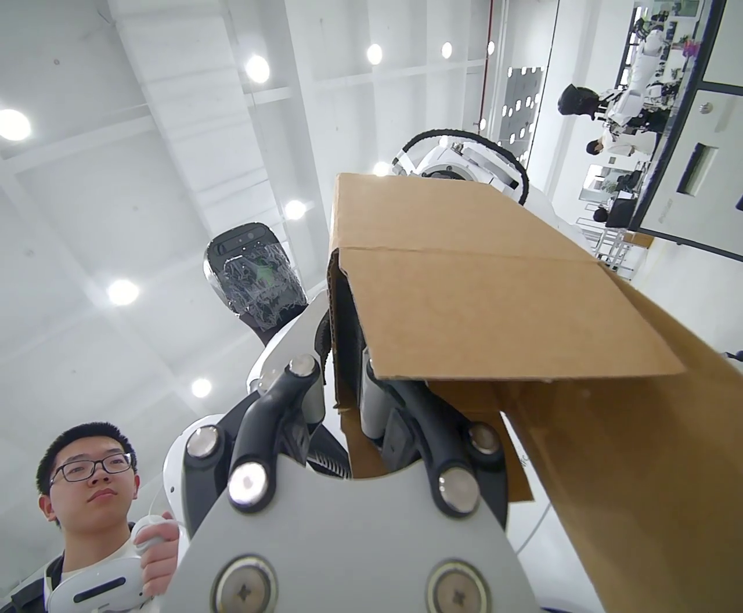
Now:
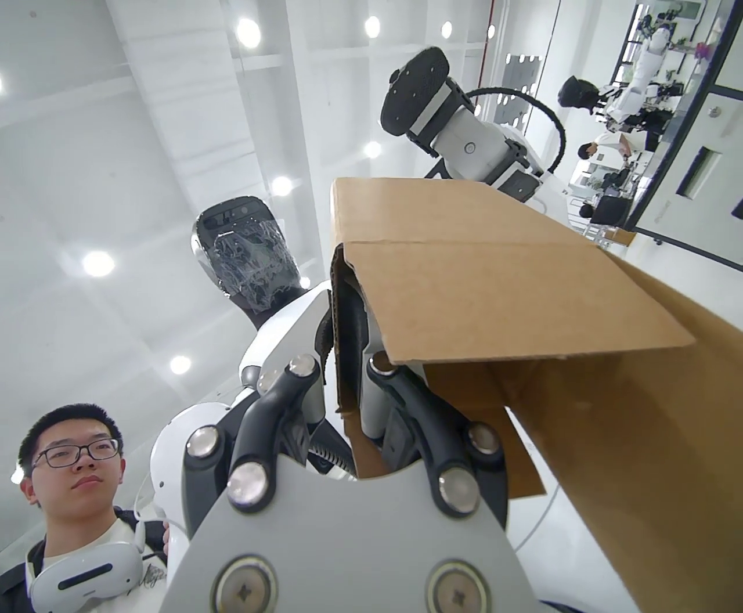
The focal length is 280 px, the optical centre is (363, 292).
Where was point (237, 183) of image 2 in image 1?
[251, 210]
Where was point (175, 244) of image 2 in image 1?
[193, 271]
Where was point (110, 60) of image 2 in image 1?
[131, 101]
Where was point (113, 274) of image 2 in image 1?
[137, 301]
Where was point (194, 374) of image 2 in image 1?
[215, 397]
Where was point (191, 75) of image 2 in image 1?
[206, 111]
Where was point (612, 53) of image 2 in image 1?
[616, 56]
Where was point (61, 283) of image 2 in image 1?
[88, 311]
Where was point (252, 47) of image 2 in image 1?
[262, 82]
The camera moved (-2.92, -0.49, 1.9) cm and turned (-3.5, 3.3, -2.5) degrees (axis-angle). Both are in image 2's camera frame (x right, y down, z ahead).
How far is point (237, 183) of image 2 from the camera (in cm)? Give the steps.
In image 1: (251, 210)
Lens distortion: small
With the camera's turn undone = (251, 210) rotated by (3.5, -3.3, 2.5) degrees = (234, 183)
Parallax in x = 234 - 237 = -3 px, too small to triangulate
Depth by eye ≈ 329.8 cm
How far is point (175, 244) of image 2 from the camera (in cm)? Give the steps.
In image 1: (193, 271)
Lens distortion: small
With the camera's turn undone = (193, 271) rotated by (3.5, -3.3, 2.5) degrees = (170, 244)
Parallax in x = 170 - 175 = -5 px, too small to triangulate
Depth by eye ≈ 327.3 cm
